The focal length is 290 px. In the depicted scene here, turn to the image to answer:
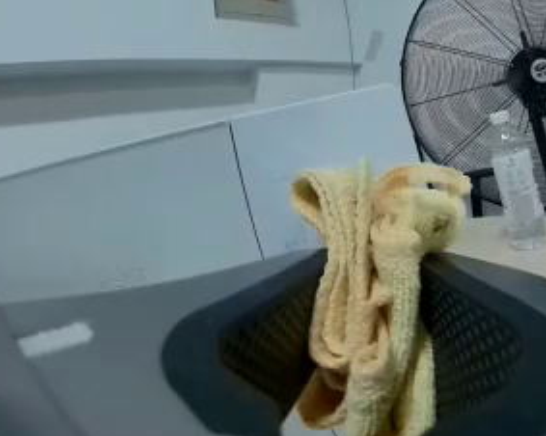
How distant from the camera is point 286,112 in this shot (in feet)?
0.479

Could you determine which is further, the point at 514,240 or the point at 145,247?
the point at 514,240

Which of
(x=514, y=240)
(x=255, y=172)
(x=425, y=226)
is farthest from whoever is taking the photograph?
(x=514, y=240)

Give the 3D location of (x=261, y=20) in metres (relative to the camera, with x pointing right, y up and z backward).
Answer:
(-0.111, 0.895, -1.189)

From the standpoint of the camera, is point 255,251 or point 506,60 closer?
point 255,251

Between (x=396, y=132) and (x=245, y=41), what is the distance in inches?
49.02

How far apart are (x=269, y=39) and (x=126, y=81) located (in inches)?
25.13

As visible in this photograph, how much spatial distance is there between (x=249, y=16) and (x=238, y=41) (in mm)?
173

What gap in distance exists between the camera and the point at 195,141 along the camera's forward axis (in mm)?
154

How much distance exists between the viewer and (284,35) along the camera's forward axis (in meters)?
1.231

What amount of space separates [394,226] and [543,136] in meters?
0.875

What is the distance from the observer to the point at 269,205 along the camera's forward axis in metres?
0.155

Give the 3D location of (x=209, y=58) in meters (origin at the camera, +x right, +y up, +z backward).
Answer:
(-0.288, 0.602, -1.086)

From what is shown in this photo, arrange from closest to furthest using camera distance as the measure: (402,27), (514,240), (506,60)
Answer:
1. (514,240)
2. (506,60)
3. (402,27)

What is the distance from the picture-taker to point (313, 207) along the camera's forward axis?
114 mm

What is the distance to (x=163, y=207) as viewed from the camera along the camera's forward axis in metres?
0.162

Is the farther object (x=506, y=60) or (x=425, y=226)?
(x=506, y=60)

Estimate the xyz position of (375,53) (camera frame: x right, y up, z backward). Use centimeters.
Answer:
(54.9, 92.9, -141.0)

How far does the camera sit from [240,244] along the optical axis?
0.160 meters

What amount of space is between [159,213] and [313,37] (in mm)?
1472

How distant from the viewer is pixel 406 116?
13.9 centimetres

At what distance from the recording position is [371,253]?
0.303 ft
